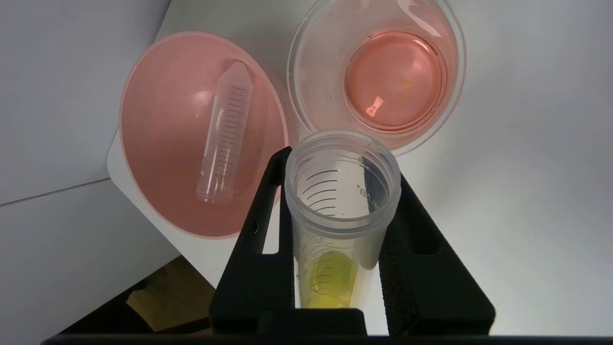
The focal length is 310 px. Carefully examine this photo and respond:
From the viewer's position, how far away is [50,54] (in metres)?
0.240

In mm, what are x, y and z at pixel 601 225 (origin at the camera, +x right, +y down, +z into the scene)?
(202, 37, 208)

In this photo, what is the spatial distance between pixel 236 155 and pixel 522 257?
238 mm

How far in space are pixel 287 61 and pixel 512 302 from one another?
265mm

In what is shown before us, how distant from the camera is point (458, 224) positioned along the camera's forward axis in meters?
0.243

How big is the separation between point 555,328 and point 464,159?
145 millimetres

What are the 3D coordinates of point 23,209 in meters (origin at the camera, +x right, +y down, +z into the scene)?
(-0.291, 0.041, 0.319)

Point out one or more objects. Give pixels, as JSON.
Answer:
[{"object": "yellow tube", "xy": [334, 225]}, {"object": "clear empty tube", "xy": [225, 139]}]

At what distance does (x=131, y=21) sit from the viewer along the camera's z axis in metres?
0.276

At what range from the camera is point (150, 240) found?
0.626m

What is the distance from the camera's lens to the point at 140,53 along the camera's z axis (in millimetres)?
307

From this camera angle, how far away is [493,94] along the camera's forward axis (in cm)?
21.6

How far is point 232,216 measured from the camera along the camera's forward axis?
10.01 inches

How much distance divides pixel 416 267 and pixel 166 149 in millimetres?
254

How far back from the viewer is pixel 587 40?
0.191 m

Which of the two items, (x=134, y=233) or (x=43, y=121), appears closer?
(x=43, y=121)

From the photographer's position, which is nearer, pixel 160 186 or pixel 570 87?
pixel 570 87

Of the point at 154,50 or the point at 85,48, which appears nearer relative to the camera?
the point at 154,50
